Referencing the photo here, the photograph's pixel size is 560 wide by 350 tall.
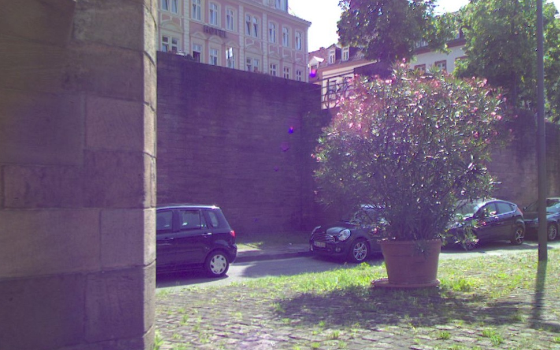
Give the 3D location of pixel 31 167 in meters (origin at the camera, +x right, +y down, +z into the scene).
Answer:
(-1.42, -0.04, 3.24)

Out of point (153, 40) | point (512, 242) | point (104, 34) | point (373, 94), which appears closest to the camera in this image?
point (104, 34)

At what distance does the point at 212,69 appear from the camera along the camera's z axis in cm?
1896

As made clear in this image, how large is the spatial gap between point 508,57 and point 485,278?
80.9 ft

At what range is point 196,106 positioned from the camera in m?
18.5

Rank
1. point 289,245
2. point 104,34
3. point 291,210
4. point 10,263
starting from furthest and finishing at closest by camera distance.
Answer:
1. point 291,210
2. point 289,245
3. point 104,34
4. point 10,263

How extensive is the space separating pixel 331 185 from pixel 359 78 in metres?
1.37

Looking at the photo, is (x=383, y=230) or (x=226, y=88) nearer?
(x=383, y=230)

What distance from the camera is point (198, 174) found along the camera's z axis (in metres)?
18.4

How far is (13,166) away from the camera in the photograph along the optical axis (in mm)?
3167

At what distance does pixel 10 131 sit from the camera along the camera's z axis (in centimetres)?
314

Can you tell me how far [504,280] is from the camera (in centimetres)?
755

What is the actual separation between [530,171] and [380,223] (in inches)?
788

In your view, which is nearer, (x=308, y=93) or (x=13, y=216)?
(x=13, y=216)

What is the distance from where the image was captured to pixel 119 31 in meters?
3.64

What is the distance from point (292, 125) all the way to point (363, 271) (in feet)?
41.0

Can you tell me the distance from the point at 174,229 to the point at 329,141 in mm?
5533

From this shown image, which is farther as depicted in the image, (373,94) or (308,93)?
(308,93)

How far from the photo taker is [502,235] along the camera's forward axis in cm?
1809

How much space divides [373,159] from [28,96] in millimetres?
4509

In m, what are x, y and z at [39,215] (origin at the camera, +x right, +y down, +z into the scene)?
(-1.39, 0.23, 3.26)

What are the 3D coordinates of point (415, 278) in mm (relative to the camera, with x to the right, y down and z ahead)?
(1662, 1220, 7078)

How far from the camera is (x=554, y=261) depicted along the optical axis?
31.8 feet
